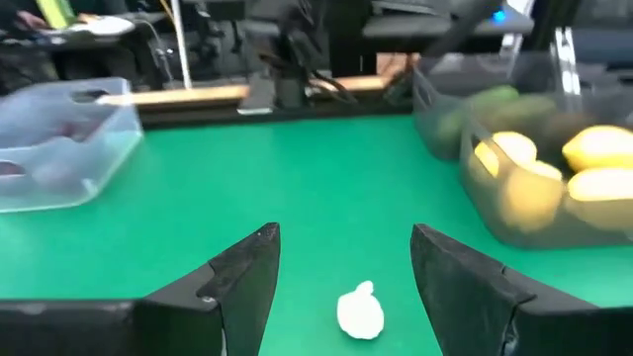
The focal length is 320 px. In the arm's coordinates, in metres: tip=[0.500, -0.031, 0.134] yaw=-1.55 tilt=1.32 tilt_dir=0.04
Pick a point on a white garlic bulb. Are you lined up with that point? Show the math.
White garlic bulb: pixel (360, 311)
Spot straight below the gripper: below the picture
Gap right in the picture ≈ 0.009 m
Gap up in the picture ≈ 0.048 m
Picture right, in the arm's axes = (cos(yaw), sin(yaw)) = (cos(-1.55), sin(-1.55)) = (0.021, -1.000)
Picture up, in the arm's axes = (-sin(yaw), cos(yaw)) = (1.000, 0.021)
Move = gap right × picture right + gap up × picture up = 0.009 × (0.021, -1.000) + 0.048 × (1.000, 0.021) = (0.048, -0.008) m
Goal = tip + move = (0.500, -0.031) + (0.048, -0.008) = (0.548, -0.039) m
Distance to move = √(0.048² + (-0.008)²) = 0.049 m
Lined up (within 0.02 m)? 0.049 ≥ 0.02, so no
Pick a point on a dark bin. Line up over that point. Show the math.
Dark bin: pixel (514, 192)
Spot straight below the gripper: below the picture
Gap right in the picture ≈ 0.142 m
Gap up in the picture ≈ 0.129 m
Picture right, in the arm's axes = (cos(yaw), sin(yaw)) = (cos(-1.55), sin(-1.55)) = (0.021, -1.000)
Picture up, in the arm's axes = (-sin(yaw), cos(yaw)) = (1.000, 0.021)
Move = gap right × picture right + gap up × picture up = 0.142 × (0.021, -1.000) + 0.129 × (1.000, 0.021) = (0.132, -0.139) m
Goal = tip + move = (0.500, -0.031) + (0.132, -0.139) = (0.632, -0.170) m
Distance to move = √(0.132² + (-0.139)²) = 0.192 m
Lined up before the move (within 0.02 m)? 0.192 ≥ 0.02, so no
